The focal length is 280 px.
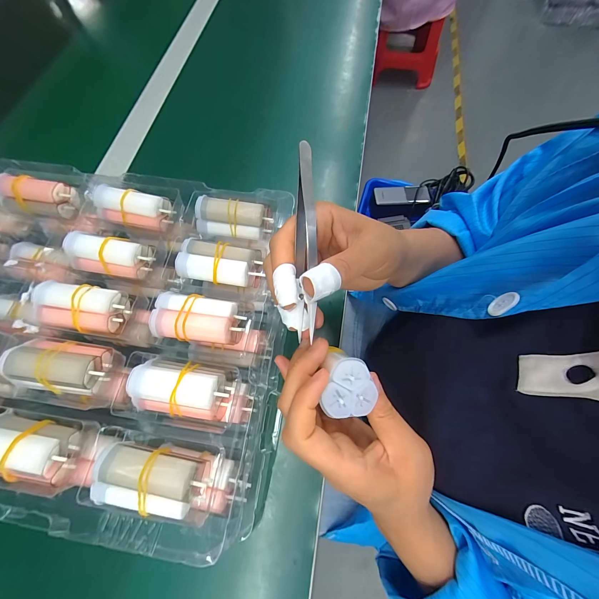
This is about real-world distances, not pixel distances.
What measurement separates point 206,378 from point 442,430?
0.177 meters

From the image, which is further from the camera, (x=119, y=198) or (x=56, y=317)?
(x=119, y=198)

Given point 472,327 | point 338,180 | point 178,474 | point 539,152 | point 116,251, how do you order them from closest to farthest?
point 178,474, point 472,327, point 116,251, point 539,152, point 338,180

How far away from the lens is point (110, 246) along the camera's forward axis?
0.783 ft

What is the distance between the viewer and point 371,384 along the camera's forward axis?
176 millimetres

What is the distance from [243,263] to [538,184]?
0.235 m

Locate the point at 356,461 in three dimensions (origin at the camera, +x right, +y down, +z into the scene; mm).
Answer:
(33, 93, 164)

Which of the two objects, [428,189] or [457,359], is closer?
[457,359]

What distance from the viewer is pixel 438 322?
0.798 ft

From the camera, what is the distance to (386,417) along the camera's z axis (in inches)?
7.27

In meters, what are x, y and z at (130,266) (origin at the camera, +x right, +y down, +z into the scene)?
(-0.144, -0.028, 0.242)

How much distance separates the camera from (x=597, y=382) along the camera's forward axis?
0.145 m

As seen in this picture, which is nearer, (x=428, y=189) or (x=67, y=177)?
(x=67, y=177)

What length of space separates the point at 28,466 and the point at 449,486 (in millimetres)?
277

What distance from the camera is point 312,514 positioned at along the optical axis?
0.738ft

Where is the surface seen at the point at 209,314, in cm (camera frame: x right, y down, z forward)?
(-6.9, 1.1, 21.6)

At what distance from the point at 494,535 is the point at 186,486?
0.184m

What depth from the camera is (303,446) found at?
6.14 inches

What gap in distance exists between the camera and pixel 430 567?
191 mm

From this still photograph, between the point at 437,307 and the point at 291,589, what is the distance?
0.245 metres

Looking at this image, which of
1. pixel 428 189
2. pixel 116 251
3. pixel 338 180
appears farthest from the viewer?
pixel 428 189

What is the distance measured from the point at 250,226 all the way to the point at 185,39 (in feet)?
4.145

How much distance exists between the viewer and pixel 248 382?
0.244 metres
